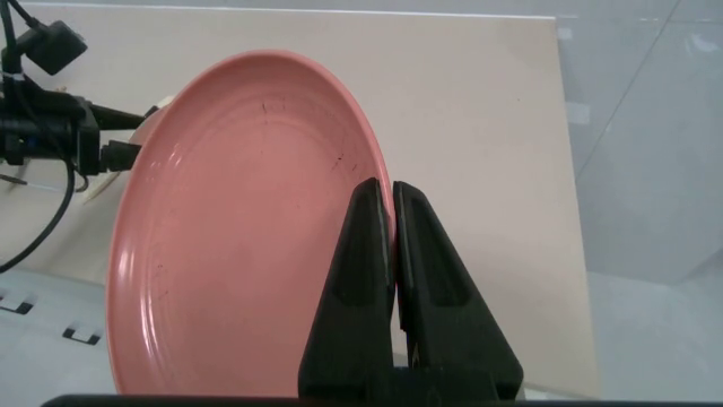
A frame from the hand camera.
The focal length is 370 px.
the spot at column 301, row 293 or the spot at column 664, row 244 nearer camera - the spot at column 301, row 293
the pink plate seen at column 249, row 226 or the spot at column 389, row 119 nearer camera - the pink plate seen at column 249, row 226
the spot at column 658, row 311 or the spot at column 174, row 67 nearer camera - the spot at column 174, row 67
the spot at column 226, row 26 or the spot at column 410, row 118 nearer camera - the spot at column 410, row 118
